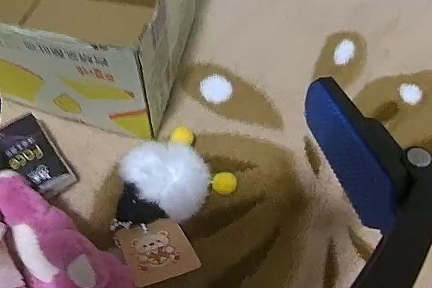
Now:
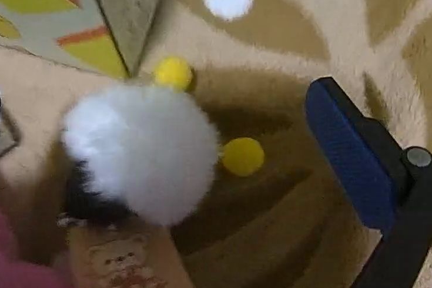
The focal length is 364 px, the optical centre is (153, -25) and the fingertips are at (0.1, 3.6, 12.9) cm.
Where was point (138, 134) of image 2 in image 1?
[167, 167]
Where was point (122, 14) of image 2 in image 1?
[154, 102]
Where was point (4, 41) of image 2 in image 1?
[66, 114]
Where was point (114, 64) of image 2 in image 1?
[146, 130]
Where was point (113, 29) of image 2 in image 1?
[150, 110]
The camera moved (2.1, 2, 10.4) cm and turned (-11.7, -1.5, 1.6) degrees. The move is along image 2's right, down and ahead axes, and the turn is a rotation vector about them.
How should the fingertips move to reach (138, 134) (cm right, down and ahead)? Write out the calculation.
Match in image 1: (167, 167)
Lens distortion: too large to triangulate
Depth ~ 11.2 cm
Right of the camera ~ -0.5 cm
Down from the camera ~ 5.3 cm
Offset = (right, down, depth) - fingertips = (-0.5, 5.3, 11.2) - (0.1, 3.6, 12.9) = (-0.6, 1.7, -1.7) cm
Between the fingers? maybe
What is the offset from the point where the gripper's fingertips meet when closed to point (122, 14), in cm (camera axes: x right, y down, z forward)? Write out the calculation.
Match in image 1: (154, 102)
Lens distortion: small
With the camera's turn undone = (154, 102) rotated by (11.7, 1.5, -1.6) degrees = (166, 23)
Shift in x = 166 - 122 = 44 px
Pixels from centre = 166 - 153 = 13 px
Depth = (focal length * move right - pixels from centre * move ahead) / shift = (364 * 2.1 - 13 * 10.4) / 44 = (764.4 - 135.2) / 44 = 629.2 / 44 = 14.3 cm
Right of the camera = (x - centre x) * depth / focal length = (122 - 153) * 14.3 / 364 = -1.2 cm
Down from the camera = (y - centre y) * depth / focal length = (14 - (-25)) * 14.3 / 364 = 1.5 cm
Offset = (right, down, depth) - fingertips = (-1.2, 1.5, 14.3) - (0.1, 3.6, 12.9) = (-1.3, -2.1, 1.4) cm
Between the fingers? no
